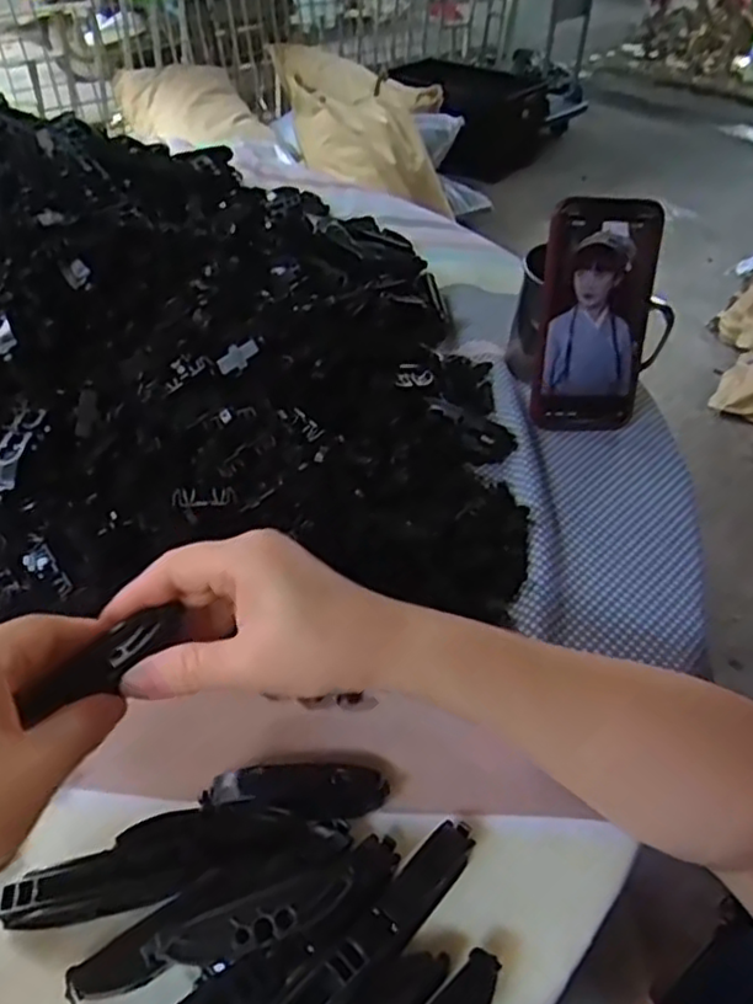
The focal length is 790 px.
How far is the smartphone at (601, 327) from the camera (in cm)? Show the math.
Edges: (621, 198), (594, 430)
True size across the view ≈ 16.1 cm
Size in pixels = √((621 − 594)² + (430 − 198)²) = 234 px
Distance = focal length × true size / size in pixels = 790 × 16.1 / 234 = 54.4 cm
